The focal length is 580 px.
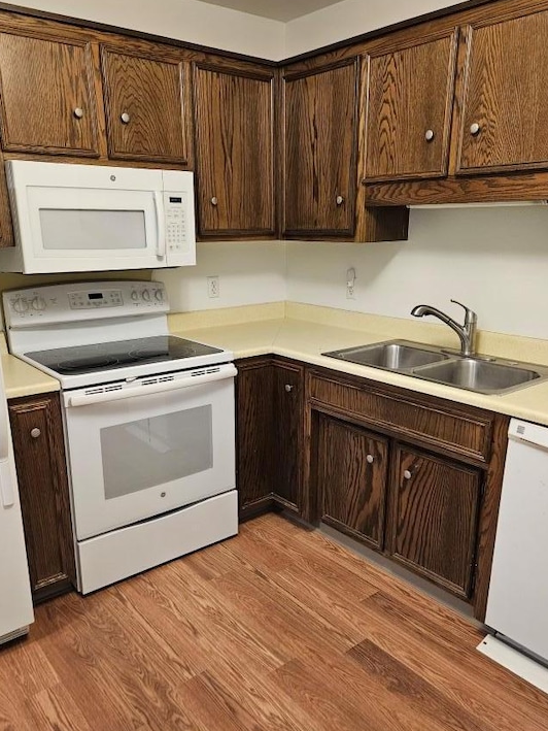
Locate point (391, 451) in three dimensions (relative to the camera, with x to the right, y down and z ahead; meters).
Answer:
(0.46, 0.33, 2.25)

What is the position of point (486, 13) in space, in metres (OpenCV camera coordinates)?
(0.72, -1.18, 2.00)

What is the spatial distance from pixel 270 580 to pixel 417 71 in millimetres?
2071

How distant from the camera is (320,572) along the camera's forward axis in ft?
7.89

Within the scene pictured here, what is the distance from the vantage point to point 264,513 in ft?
9.49

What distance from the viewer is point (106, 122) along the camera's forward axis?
2.34 metres

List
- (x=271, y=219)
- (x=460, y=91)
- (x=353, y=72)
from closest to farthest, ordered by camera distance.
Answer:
(x=460, y=91), (x=353, y=72), (x=271, y=219)

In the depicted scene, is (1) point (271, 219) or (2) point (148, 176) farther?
(1) point (271, 219)

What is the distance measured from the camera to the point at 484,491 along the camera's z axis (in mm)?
1940

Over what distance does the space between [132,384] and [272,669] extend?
1121mm

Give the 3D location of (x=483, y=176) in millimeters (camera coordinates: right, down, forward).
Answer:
(745, -668, 2088)

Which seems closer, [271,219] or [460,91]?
[460,91]

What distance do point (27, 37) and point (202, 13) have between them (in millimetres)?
1024

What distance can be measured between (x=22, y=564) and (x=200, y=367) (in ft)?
3.21

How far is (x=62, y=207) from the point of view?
7.29 feet

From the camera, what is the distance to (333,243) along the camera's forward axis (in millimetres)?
3090

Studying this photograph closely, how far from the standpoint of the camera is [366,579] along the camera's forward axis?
236cm

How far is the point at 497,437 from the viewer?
1.86 metres

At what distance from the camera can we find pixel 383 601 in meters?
2.22

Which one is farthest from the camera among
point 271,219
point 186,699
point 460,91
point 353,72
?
point 271,219

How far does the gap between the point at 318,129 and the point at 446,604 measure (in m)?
2.10

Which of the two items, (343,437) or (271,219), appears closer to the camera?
(343,437)

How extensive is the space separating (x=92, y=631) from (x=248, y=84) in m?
2.43
